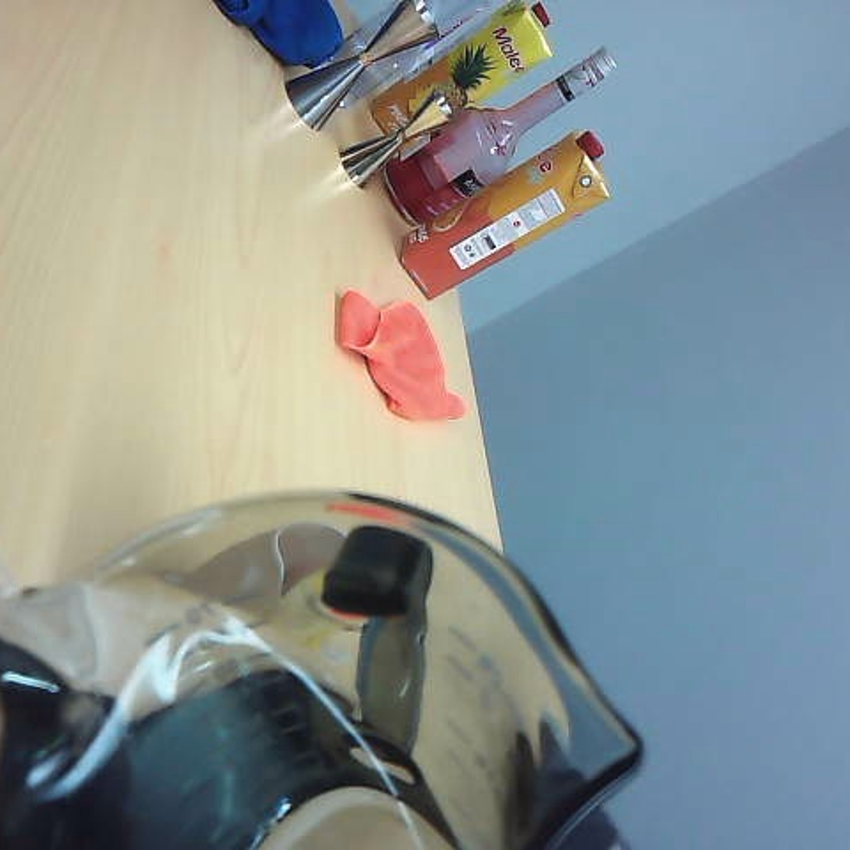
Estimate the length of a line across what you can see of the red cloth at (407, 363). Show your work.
Real size ≈ 16.6 cm
Opposite edges: (350, 291), (451, 419)
Size in the image = √((451 − 350)² + (419 − 291)²) = 163 px
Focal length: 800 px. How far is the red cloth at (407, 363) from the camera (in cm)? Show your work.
Depth = focal length × real size ÷ size in the image = 800 × 16.6 ÷ 163 = 81.5 cm
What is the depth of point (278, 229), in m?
0.707
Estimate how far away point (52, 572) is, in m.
0.370
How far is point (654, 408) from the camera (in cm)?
205.7
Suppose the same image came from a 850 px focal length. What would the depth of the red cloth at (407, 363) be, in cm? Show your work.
Depth = focal length × real size ÷ size in the image = 850 × 16.6 ÷ 163 = 86.6 cm
